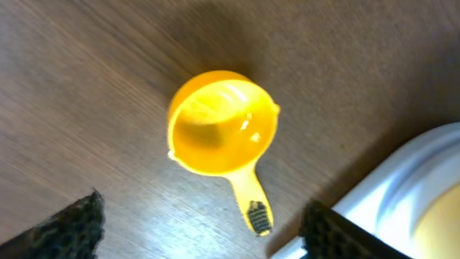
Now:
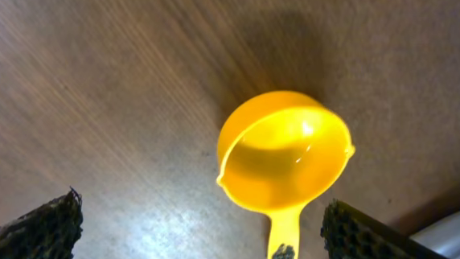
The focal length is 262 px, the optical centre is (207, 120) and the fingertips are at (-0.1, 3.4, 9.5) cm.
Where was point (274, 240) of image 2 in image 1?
[241, 198]
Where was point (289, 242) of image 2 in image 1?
[257, 198]
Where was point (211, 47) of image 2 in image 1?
[144, 48]
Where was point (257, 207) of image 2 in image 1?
[214, 172]
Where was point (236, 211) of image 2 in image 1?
[206, 180]
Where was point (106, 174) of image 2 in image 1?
[89, 172]
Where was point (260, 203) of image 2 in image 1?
[217, 168]
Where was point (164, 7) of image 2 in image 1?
[96, 25]
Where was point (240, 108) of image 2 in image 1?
[176, 93]
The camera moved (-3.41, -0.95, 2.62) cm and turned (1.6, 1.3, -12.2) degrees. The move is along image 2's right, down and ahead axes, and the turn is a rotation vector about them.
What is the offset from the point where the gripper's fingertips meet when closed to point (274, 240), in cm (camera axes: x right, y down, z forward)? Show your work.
Same point in image 1: (241, 198)
Lens distortion: small
Corrected for the turn = (241, 198) rotated by (-1.6, -1.3, 12.2) degrees = (217, 211)
Shift in x = 217 - 274 = -57 px
Pixels from centre = 217 - 207 = 10 px
Depth = (focal length * move right - pixels from centre * move ahead) / shift = (262 * (-3.41) - 10 * 2.62) / (-57) = (-893.42 - 26.2) / (-57) = -919.62 / (-57) = 16.1 cm
Right of the camera = (x - centre x) * depth / focal length = (274 - 207) * 16.1 / 262 = 4.1 cm
Down from the camera = (y - centre y) * depth / focal length = (240 - 120) * 16.1 / 262 = 7.4 cm
Offset = (right, down, depth) - fingertips = (4.1, 7.4, 16.1) - (-0.1, 3.4, 9.5) = (4.2, 4.0, 6.6) cm
Would closing now pinch that exact spot? no
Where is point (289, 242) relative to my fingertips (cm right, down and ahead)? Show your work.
Same point in image 1: (257, 198)
Lens distortion: small
Corrected for the turn = (257, 198) rotated by (-1.6, -1.3, 12.2) degrees = (233, 214)
Shift in x = 233 - 289 = -56 px
Pixels from centre = 233 - 207 = 26 px
Depth = (focal length * move right - pixels from centre * move ahead) / shift = (262 * (-3.41) - 26 * 2.62) / (-56) = (-893.42 - 68.12) / (-56) = -961.54 / (-56) = 17.2 cm
Right of the camera = (x - centre x) * depth / focal length = (289 - 207) * 17.2 / 262 = 5.4 cm
Down from the camera = (y - centre y) * depth / focal length = (242 - 120) * 17.2 / 262 = 8.0 cm
Offset = (right, down, depth) - fingertips = (5.4, 8.0, 17.2) - (-0.1, 3.4, 9.5) = (5.5, 4.6, 7.7) cm
Would closing now pinch that exact spot? no
